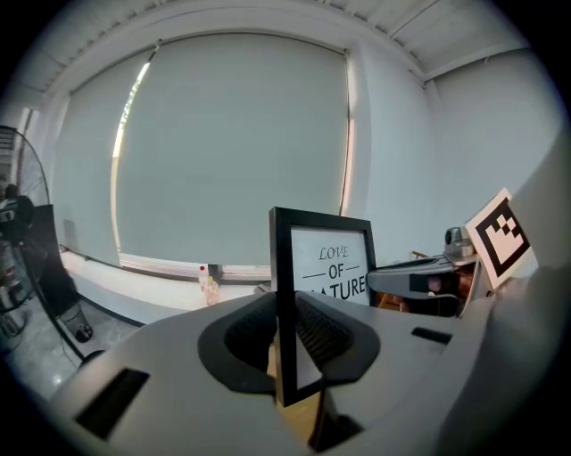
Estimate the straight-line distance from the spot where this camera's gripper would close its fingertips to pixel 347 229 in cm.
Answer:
9.4

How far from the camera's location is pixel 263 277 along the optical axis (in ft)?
4.00

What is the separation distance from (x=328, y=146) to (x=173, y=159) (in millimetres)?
1170

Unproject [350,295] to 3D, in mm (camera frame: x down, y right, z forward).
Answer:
(80, 74, 140)

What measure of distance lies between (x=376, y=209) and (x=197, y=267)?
1.52 m

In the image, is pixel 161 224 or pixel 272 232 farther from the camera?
pixel 161 224

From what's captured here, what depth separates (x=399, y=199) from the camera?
36.96 inches

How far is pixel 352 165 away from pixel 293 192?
0.54 m

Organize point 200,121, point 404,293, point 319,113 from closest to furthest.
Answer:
1. point 404,293
2. point 200,121
3. point 319,113

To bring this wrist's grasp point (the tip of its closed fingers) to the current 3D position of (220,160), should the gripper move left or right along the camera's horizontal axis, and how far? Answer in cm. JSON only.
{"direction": "left", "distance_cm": 46.2}

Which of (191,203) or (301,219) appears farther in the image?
(191,203)

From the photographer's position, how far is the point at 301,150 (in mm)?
916

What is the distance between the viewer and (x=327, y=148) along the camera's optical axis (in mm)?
951

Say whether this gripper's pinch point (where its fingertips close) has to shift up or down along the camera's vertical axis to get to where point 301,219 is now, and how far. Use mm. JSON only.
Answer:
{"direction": "up", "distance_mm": 61}

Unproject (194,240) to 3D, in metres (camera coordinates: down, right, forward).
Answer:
(0.105, -0.692, 0.902)

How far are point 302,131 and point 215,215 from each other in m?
0.90

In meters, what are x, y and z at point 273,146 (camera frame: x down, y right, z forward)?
(-0.572, -0.095, 0.871)

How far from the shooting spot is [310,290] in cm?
12.5

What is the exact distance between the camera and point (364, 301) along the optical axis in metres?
0.14

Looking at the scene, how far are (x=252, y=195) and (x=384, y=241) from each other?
114.2 cm

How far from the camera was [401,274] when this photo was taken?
0.386ft

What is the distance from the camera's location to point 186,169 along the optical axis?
779 mm

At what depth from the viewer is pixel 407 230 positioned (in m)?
1.05

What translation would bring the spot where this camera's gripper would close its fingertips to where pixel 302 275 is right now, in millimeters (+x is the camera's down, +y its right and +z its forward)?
(-6, 7, 15)

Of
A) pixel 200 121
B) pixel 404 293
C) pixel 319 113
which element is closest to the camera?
pixel 404 293

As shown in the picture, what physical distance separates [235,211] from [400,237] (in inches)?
56.59
